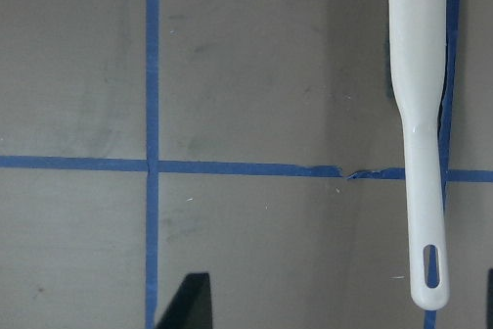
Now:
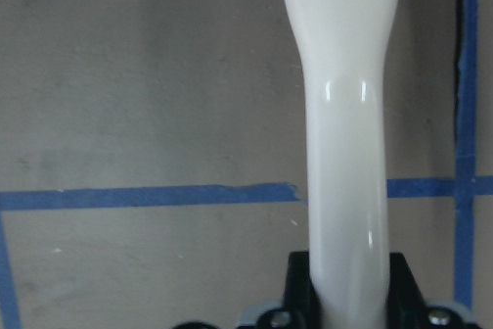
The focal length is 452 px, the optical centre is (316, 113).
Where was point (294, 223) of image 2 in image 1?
[338, 191]
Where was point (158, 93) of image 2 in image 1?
[266, 107]
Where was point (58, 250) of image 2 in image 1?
[191, 199]
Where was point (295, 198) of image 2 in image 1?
[340, 175]
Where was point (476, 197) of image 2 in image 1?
[448, 182]
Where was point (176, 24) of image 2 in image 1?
[282, 68]
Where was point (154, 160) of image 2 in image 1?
[258, 146]
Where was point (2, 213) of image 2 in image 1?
[160, 174]
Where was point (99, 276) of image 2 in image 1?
[214, 218]
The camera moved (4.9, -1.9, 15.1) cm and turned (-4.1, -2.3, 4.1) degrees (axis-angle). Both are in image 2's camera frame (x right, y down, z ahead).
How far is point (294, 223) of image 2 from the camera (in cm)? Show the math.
Same point in image 1: (338, 191)
Lens distortion: small
With the camera's turn undone = (338, 191) rotated by (4.1, 2.3, -4.1) degrees = (360, 156)
Parallax in y = 156 - 223 = -67 px
Pixels from centre = 156 - 113 = 43 px
Depth = (focal length * move down - pixels from centre * move ahead) / parallax = (452 * (-1.9) - 43 * 15.1) / (-67) = (-858.8 - 649.3) / (-67) = -1508.1 / (-67) = 22.5 cm
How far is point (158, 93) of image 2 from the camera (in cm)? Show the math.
Same point in image 1: (266, 107)
Lens distortion: small
With the camera's turn undone = (266, 107) rotated by (4.1, 2.3, -4.1) degrees = (283, 78)
Parallax in x = 283 - 158 = 125 px
Pixels from centre = 283 - 316 = -33 px
Depth = (focal length * move right - pixels from centre * move ahead) / parallax = (452 * 4.9 - (-33) * 15.1) / 125 = (2214.8 - (-498.3)) / 125 = 2713.1 / 125 = 21.7 cm
